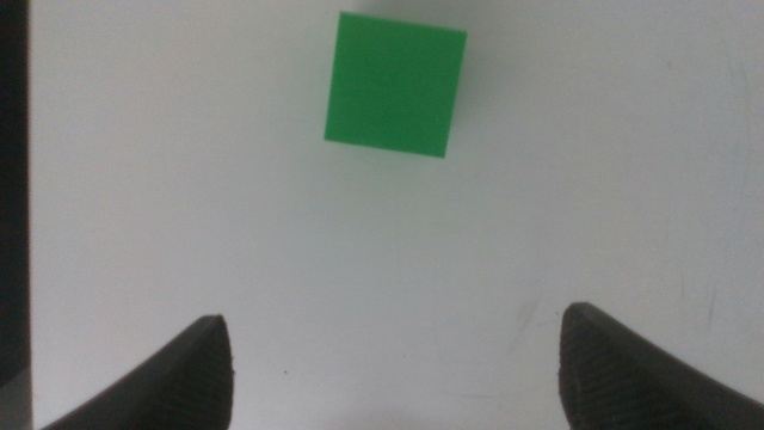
> Fingertips to the green cube located at (396, 57): how far?
4.9 in
